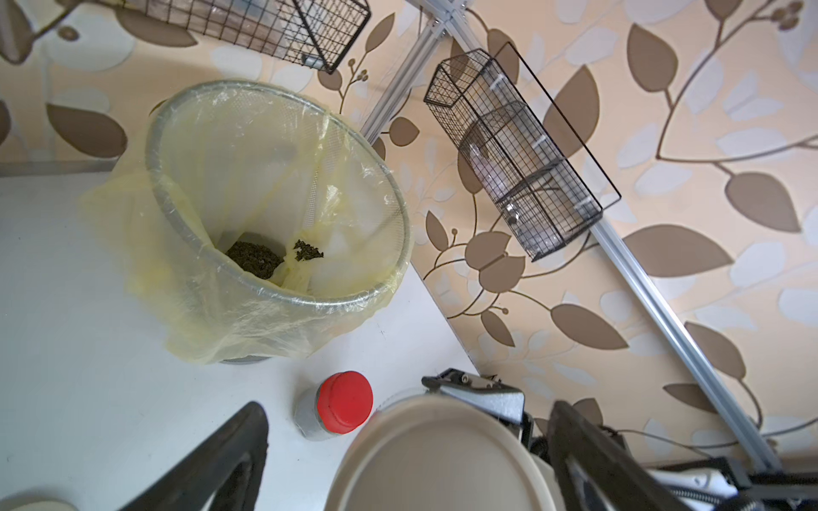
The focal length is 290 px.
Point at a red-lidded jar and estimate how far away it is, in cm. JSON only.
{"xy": [333, 409], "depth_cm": 35.6}
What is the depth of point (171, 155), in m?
0.25
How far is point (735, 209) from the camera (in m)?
0.45
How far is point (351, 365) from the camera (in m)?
0.54
